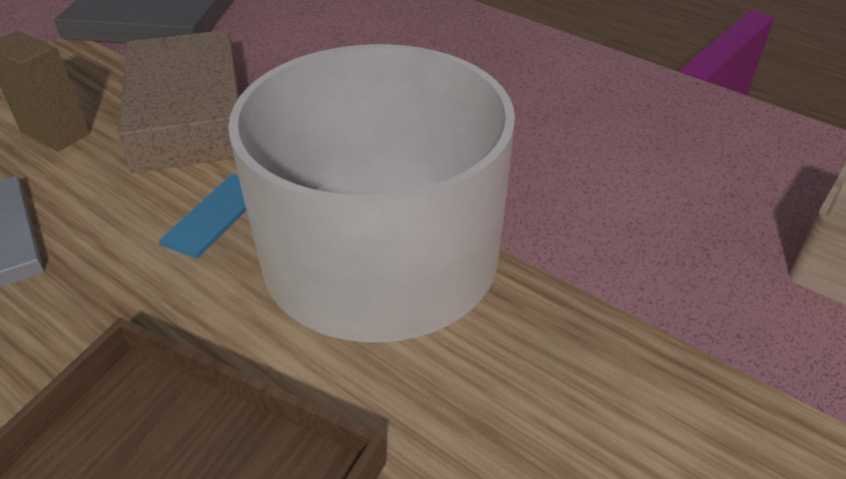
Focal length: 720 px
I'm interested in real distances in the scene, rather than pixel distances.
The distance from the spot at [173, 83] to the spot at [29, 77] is 75 mm.
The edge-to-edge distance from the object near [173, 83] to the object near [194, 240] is 19 mm.
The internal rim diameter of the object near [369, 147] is 113 mm.
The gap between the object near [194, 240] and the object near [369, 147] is 21 mm.
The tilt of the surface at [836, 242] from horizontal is 90 deg.
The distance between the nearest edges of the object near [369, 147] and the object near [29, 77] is 149 mm.
